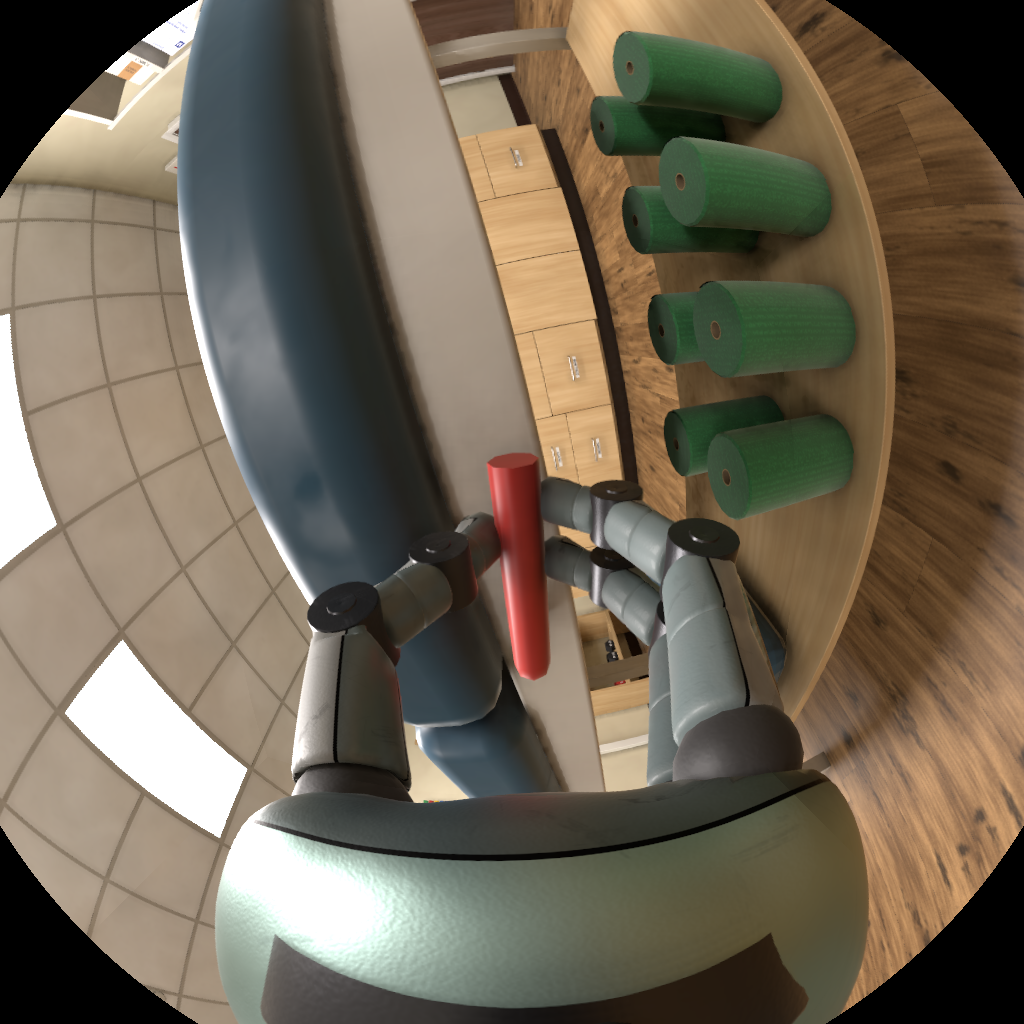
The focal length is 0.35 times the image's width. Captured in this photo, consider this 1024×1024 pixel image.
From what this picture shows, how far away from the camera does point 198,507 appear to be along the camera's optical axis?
5.747 ft

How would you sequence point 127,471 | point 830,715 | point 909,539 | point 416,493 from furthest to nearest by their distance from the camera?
1. point 127,471
2. point 830,715
3. point 909,539
4. point 416,493

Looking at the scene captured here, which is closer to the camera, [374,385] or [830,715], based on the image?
[374,385]

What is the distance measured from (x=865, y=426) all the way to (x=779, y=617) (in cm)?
31.8

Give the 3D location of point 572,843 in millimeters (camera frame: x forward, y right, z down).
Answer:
(22, 5, 29)

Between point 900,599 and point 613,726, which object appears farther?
point 613,726

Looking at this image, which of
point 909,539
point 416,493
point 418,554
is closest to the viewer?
point 418,554

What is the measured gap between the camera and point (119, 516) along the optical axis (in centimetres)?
111.8

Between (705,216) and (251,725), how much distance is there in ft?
9.569

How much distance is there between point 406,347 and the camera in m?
0.135

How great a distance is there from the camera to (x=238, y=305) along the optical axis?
9.2 centimetres

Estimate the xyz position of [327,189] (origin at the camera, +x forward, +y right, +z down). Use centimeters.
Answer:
(9.0, -7.4, -12.9)

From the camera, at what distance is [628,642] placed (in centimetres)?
307.7

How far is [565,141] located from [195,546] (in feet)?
10.351

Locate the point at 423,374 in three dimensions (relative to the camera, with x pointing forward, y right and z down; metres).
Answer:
(0.140, -0.037, -0.057)

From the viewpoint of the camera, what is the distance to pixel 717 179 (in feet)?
0.478

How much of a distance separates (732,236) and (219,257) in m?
0.434

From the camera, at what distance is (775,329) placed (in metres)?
0.192

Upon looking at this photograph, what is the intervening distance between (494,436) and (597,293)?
6.128 ft

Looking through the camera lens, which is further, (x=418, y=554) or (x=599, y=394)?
(x=599, y=394)

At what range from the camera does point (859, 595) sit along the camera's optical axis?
449 millimetres

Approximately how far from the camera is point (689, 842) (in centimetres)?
2.0

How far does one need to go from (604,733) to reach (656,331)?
2779mm
